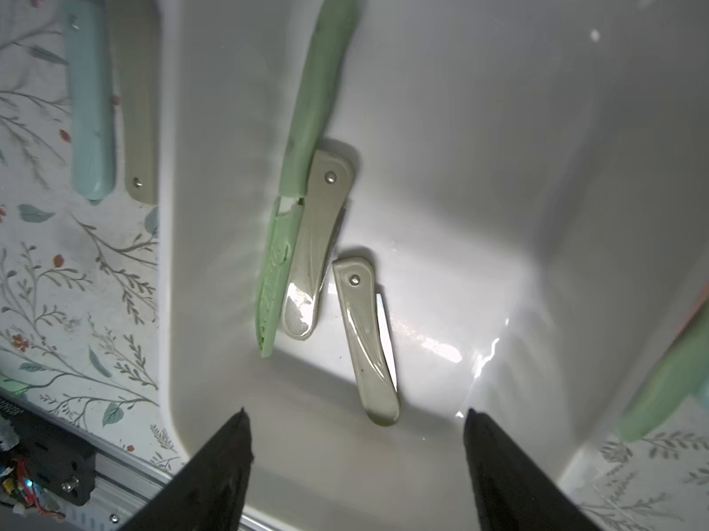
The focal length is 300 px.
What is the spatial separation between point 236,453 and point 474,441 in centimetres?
7.0

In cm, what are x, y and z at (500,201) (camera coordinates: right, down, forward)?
(6.9, -2.9, 13.9)

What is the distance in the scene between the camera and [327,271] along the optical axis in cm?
16.8

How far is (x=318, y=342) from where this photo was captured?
185 mm

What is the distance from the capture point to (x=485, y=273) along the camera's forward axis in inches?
5.89

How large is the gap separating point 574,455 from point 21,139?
0.33 m

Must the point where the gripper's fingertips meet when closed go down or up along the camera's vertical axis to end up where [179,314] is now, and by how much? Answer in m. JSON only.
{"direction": "up", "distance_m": 0.030}

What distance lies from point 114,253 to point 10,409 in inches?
8.08

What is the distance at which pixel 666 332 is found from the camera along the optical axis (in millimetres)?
81

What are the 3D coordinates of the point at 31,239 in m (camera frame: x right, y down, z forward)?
(-0.228, -0.017, 0.216)

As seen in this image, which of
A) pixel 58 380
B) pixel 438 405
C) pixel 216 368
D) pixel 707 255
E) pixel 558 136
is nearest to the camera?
pixel 707 255

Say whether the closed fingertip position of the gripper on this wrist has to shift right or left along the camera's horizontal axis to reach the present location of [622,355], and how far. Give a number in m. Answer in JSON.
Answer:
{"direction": "right", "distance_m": 0.078}

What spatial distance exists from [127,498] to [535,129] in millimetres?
408

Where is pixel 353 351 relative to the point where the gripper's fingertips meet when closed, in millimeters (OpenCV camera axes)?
(-4, -3, 78)

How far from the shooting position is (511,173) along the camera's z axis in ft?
0.44

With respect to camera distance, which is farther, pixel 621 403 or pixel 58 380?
pixel 58 380

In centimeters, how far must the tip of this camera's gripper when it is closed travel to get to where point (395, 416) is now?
9.0

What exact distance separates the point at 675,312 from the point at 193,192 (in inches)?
6.26

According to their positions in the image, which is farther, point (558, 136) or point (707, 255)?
point (558, 136)

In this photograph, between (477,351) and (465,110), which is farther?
(477,351)

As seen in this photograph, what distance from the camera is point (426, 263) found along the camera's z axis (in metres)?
0.15

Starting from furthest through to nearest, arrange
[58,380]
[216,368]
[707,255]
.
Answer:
[58,380]
[216,368]
[707,255]

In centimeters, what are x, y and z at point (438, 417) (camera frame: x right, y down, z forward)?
(5.1, 8.6, 18.1)

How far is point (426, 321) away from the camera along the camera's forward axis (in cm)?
16.4

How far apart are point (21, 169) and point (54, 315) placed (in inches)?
3.94

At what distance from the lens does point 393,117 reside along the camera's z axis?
139 mm

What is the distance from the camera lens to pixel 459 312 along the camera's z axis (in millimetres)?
159
